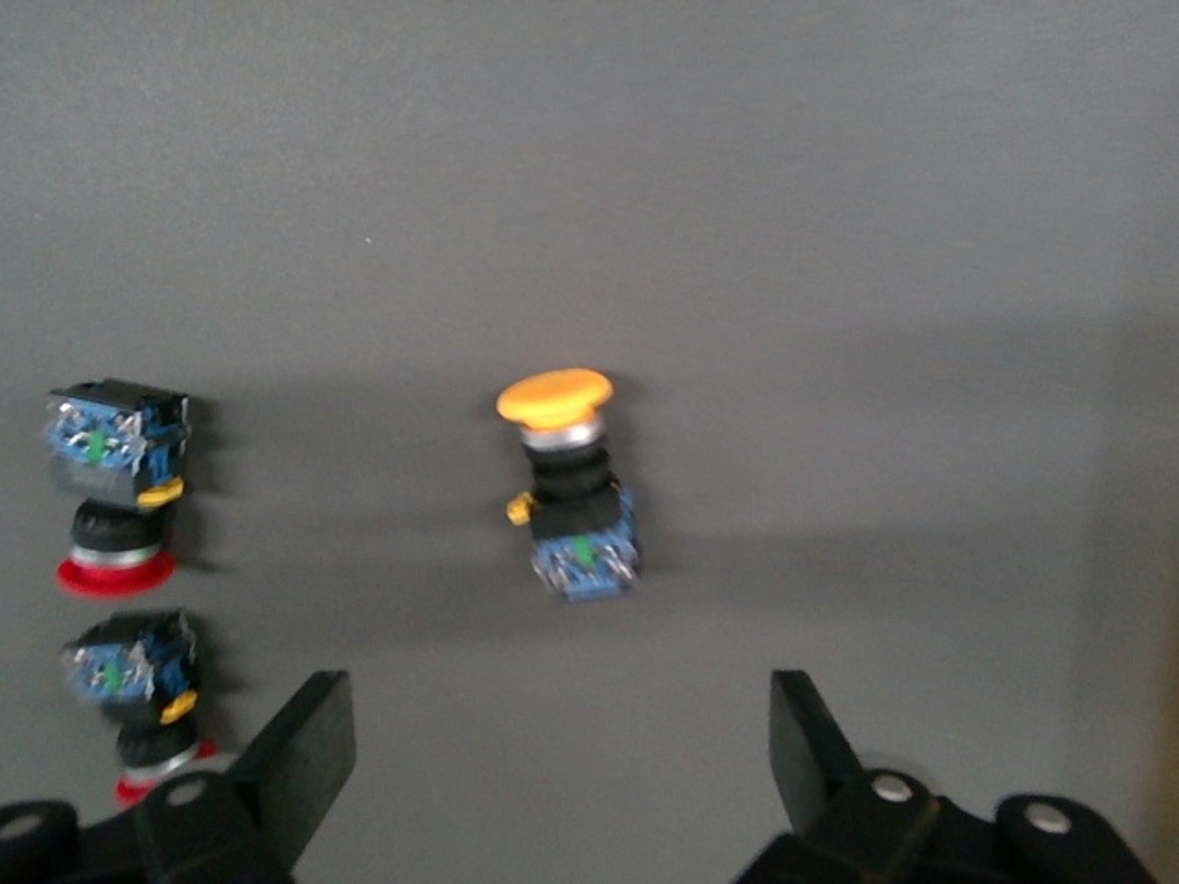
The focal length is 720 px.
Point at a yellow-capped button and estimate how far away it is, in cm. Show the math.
Pixel: (555, 400)
Opposite edges: (501, 414), (610, 387)
Apparent span = sqrt((610 - 501)^2 + (414 - 387)^2) = 112 px
Actual span ≈ 3.8 cm
Distance = focal length * actual span / apparent span = 720 * 3.8 / 112 = 24.4 cm
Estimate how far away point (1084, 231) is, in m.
0.234
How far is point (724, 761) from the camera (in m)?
0.310
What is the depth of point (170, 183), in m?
0.248
